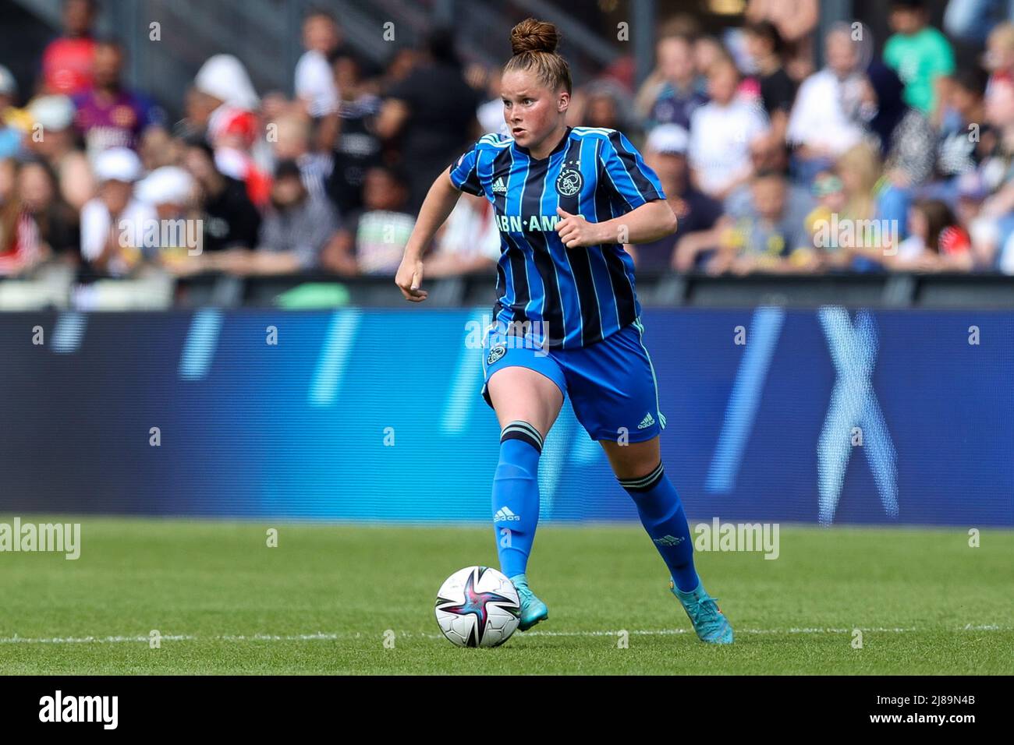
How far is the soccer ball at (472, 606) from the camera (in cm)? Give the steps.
Edges: (434, 606), (520, 606)
Actual size ≈ 29.2 cm
Size in pixels = 520 − 434 = 86 px
Focal length ≈ 1900 px
Depth = focal length × actual size / size in pixels = 1900 × 29.2 / 86 = 645.1 cm
